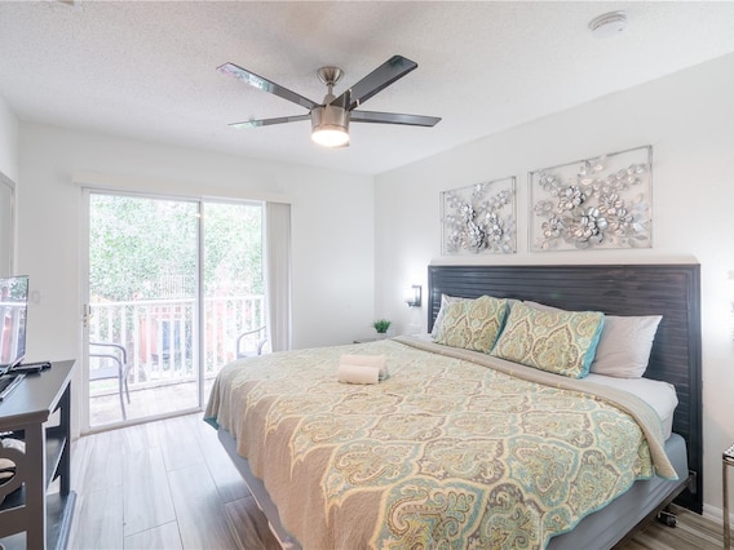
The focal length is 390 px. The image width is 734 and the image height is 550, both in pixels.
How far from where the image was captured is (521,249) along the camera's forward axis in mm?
3178

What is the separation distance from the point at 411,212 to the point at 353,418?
301cm

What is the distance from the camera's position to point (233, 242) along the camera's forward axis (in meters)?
4.04

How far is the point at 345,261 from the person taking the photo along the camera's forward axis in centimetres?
466

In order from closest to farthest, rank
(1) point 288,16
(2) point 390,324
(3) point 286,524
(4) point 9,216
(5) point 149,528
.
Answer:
(3) point 286,524, (1) point 288,16, (5) point 149,528, (4) point 9,216, (2) point 390,324

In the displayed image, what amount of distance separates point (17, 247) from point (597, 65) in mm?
4195

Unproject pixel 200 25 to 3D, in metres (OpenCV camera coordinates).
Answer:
(-0.78, -1.18, 1.82)

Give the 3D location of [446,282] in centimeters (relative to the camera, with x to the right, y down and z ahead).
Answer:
(77, 7, 379)

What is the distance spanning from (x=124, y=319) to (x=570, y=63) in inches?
162

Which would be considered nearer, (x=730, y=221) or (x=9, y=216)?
(x=730, y=221)

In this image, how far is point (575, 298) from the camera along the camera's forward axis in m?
2.77

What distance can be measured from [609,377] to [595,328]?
0.93ft

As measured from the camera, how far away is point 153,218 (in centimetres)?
363

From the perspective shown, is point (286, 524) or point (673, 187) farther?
point (673, 187)

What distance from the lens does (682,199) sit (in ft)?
7.62

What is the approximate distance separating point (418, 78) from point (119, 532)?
3038 mm

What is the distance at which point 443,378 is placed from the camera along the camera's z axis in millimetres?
2252

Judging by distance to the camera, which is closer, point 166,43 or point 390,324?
point 166,43

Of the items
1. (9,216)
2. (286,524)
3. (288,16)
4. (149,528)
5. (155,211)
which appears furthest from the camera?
(155,211)

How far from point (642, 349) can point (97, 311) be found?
4.29 m

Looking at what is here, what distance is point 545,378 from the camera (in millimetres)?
2172

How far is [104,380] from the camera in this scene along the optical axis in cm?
348

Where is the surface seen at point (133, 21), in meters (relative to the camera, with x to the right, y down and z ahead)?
(-1.08, -1.18, 1.78)
